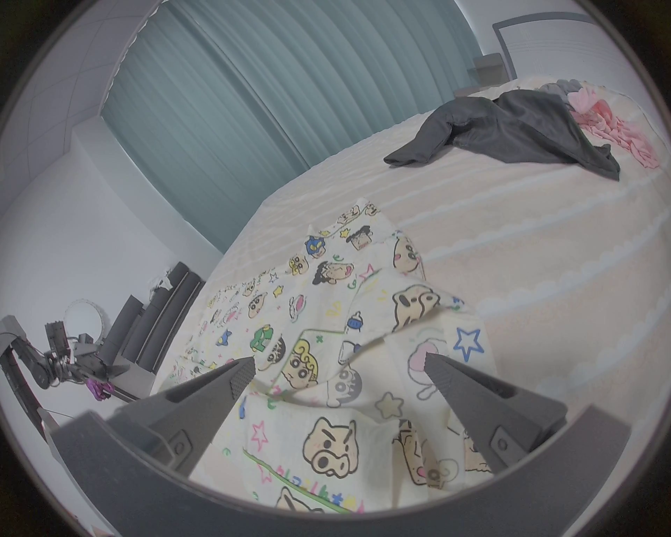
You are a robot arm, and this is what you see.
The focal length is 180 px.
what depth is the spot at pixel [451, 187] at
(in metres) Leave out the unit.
0.247

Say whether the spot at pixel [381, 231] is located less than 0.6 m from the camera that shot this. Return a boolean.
true

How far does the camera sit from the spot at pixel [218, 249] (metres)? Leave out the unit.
2.211

